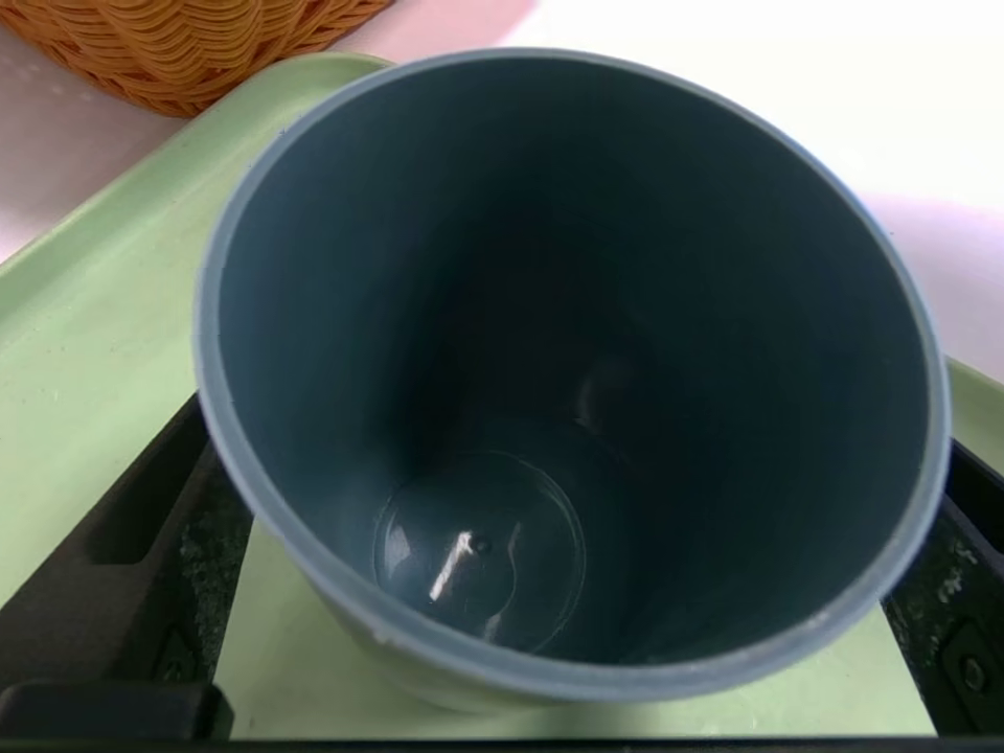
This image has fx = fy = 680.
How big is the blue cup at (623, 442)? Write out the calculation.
Real size ≈ 7.1 cm
Edges: (340, 92), (799, 660)
Size in pixels = √((799 - 340)² + (660 - 92)²) = 730 px
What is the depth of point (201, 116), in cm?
20.2
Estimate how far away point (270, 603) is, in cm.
14.7
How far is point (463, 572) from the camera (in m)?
0.144
